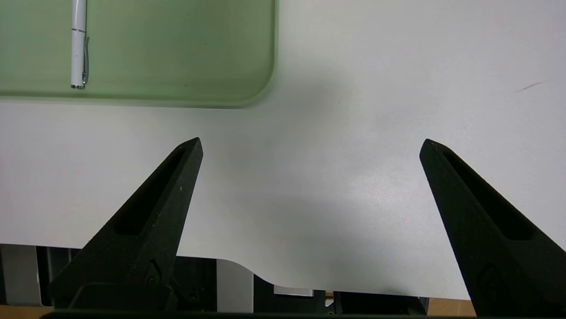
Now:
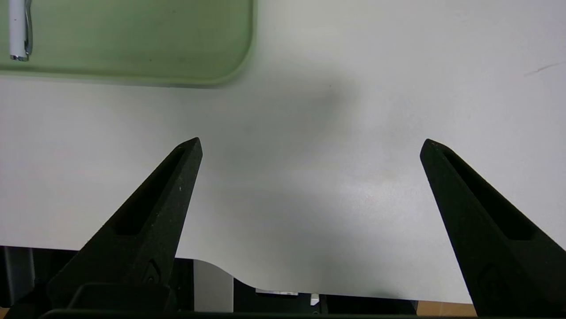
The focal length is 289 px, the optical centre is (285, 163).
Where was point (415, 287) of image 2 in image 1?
[422, 284]
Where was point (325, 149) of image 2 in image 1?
[338, 159]
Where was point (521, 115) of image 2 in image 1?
[514, 128]
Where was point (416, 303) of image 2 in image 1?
[427, 301]
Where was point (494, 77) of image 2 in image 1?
[488, 94]
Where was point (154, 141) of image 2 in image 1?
hidden
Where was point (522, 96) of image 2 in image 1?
[515, 110]
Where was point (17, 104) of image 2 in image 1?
[73, 125]
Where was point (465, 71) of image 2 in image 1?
[462, 90]
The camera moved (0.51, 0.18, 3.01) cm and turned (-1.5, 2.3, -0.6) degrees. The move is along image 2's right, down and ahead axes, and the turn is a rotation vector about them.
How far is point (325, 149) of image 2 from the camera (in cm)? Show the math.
In image 1: (338, 159)
Lens distortion: small
Without the rotation = (338, 159) rotated by (1.5, -2.3, 0.6) degrees = (326, 152)
Disparity in y = 152 - 149 = 3 px, too small to triangulate
Estimated depth ≈ 22.1 cm
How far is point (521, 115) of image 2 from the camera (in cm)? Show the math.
In image 1: (514, 128)
Lens distortion: small
Without the rotation = (514, 128) rotated by (1.5, -2.3, 0.6) degrees = (497, 124)
Disparity in x = 497 - 521 = -24 px
Pixels from centre = 497 - 285 = 212 px
Depth = (focal length × move right - pixels from centre × move ahead) / disparity = (289 × 0.51 - 212 × 3.01) / (-24) = (147.39 - 638.12) / (-24) = -490.73 / (-24) = 20.4 cm
